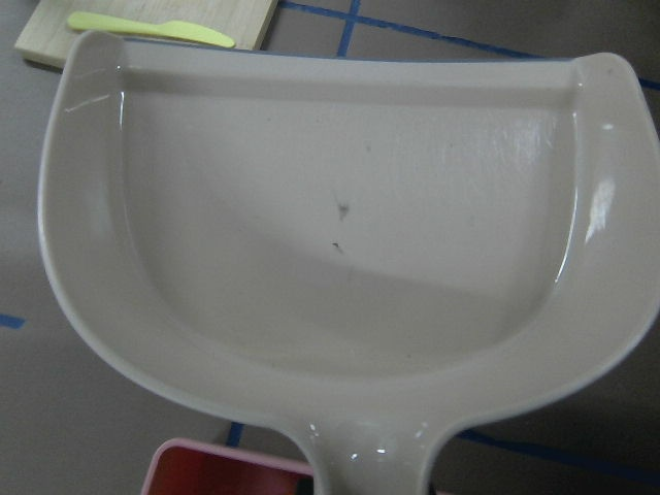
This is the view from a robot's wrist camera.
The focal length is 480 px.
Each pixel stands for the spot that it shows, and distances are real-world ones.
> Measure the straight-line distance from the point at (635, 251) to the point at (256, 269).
15.9 cm
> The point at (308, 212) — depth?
22.1 cm
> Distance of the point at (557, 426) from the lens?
41.5 cm
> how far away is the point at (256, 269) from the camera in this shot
21.4 cm
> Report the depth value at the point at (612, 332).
17.8 cm
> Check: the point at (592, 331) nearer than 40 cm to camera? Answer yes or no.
Yes
